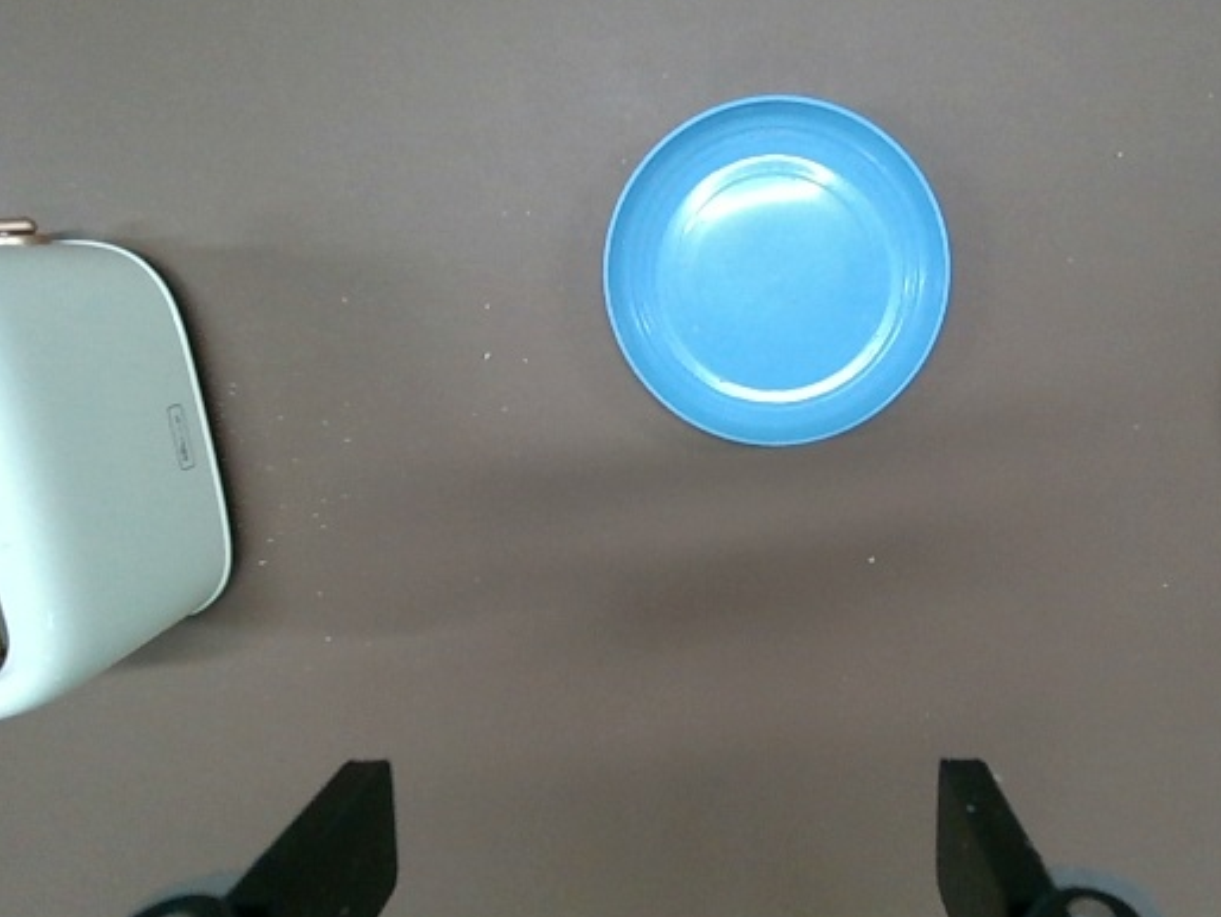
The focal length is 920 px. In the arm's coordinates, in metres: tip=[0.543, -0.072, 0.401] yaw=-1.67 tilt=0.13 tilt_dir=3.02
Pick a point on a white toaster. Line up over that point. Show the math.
White toaster: pixel (93, 549)
Where the gripper would land: (711, 389)
Gap right in the image ~ -0.297 m
Gap up in the image ~ -0.051 m
Image right, in the arm's axes = (cos(yaw), sin(yaw)) = (cos(-1.67), sin(-1.67)) = (-0.099, -0.995)
Image up, in the arm's axes = (-sin(yaw), cos(yaw)) = (0.995, -0.099)
Move = gap right * image right + gap up * image up = -0.297 * (-0.099, -0.995) + (-0.051) * (0.995, -0.099) = (-0.021, 0.301) m
Goal = tip + move = (0.543, -0.072) + (-0.021, 0.301) = (0.522, 0.229) m
Distance to move = sqrt((-0.021)**2 + 0.301**2) = 0.302 m
Lined up already (within 0.02 m)? 0.302 >= 0.02, so no
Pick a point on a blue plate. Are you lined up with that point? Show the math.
Blue plate: pixel (775, 255)
Where the gripper would land: (711, 389)
Gap right in the image ~ 0.039 m
Gap up in the image ~ 0.077 m
Image right, in the arm's axes = (cos(yaw), sin(yaw)) = (cos(-1.67), sin(-1.67)) = (-0.099, -0.995)
Image up, in the arm's axes = (-sin(yaw), cos(yaw)) = (0.995, -0.099)
Move = gap right * image right + gap up * image up = 0.039 * (-0.099, -0.995) + 0.077 * (0.995, -0.099) = (0.073, -0.046) m
Goal = tip + move = (0.543, -0.072) + (0.073, -0.046) = (0.616, -0.118) m
Distance to move = sqrt(0.073**2 + (-0.046)**2) = 0.086 m
Lined up (within 0.02 m)? 0.086 >= 0.02, so no
